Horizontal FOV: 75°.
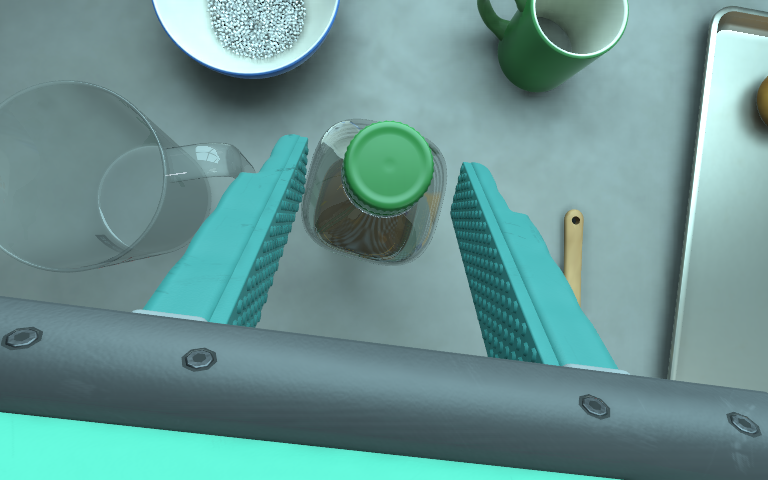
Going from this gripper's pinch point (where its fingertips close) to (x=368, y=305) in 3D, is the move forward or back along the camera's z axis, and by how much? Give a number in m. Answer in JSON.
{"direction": "forward", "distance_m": 0.263}

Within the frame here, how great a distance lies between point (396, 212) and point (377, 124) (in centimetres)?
3.6

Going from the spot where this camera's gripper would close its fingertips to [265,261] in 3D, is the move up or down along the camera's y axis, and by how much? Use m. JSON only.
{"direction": "down", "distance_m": 0.032}

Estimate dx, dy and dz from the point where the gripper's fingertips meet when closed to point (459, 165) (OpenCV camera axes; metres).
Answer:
(0.073, -0.045, 0.272)

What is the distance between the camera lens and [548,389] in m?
0.08

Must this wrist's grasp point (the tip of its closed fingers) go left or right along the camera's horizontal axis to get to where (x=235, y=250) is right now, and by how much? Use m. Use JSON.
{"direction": "left", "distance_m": 0.034}

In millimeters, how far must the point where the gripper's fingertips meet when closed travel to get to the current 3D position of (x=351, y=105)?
285

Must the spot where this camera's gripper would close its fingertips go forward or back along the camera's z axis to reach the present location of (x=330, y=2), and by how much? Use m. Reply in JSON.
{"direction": "forward", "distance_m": 0.220}

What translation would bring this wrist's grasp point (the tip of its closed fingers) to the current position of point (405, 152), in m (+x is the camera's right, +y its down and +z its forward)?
(0.009, -0.008, -0.010)

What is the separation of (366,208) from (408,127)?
0.122 ft

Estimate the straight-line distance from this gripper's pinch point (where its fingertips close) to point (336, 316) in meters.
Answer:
0.28

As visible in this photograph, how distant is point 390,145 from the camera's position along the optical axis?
196mm

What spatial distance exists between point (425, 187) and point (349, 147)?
0.109ft

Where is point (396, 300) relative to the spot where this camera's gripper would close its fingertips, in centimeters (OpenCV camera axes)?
(1.3, 8.3, 26.5)

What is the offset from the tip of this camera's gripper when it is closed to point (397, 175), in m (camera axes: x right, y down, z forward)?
(0.006, 0.001, -0.011)

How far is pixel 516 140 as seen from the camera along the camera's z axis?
19.05 inches

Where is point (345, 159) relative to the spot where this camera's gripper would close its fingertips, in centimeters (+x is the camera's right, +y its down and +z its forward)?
(-1.4, -0.5, -1.2)

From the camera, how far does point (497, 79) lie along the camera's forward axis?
0.48 m

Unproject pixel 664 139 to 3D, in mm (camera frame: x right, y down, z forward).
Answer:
(277, -99, 496)

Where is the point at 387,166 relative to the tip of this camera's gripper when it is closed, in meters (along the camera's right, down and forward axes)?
(0.002, -0.003, -0.011)
